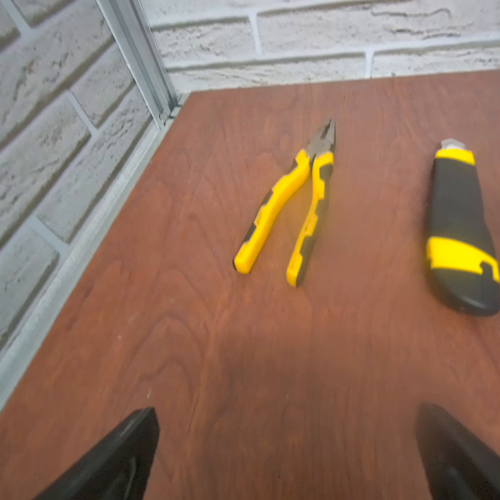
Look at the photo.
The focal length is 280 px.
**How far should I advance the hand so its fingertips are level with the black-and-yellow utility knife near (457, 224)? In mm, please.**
Roughly 109 mm.

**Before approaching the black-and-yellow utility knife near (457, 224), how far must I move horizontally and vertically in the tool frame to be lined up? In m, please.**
0.110 m right; 0.022 m up.

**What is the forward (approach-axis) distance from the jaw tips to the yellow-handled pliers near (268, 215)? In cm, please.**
Roughly 14.1 cm.

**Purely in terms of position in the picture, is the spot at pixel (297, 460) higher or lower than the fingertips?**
Lower.

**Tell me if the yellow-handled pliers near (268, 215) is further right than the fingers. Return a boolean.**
False

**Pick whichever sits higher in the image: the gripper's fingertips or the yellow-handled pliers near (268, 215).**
The yellow-handled pliers near (268, 215).

